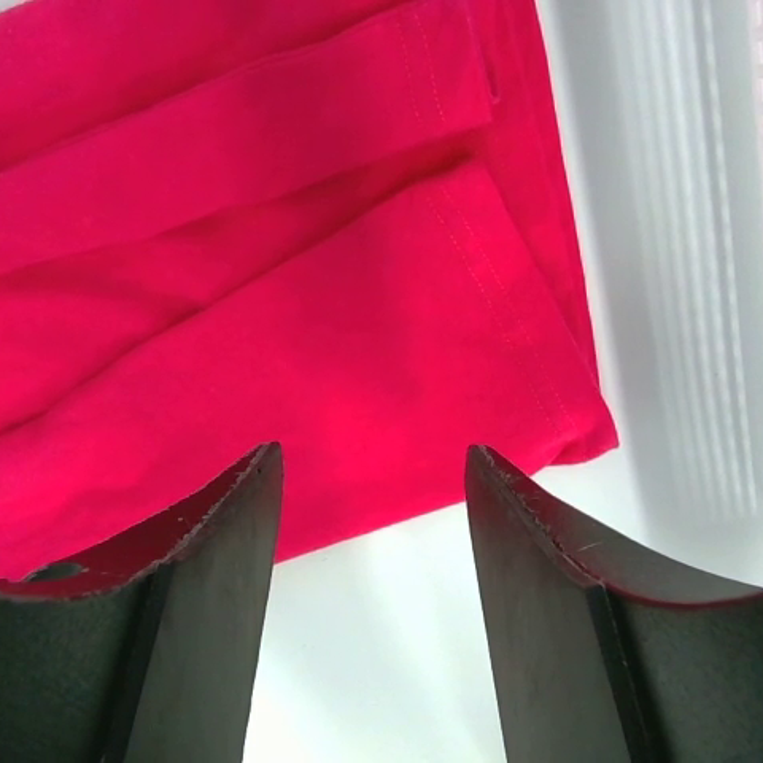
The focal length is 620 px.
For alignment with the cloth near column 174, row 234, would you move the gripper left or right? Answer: Left.
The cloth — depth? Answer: 218mm.
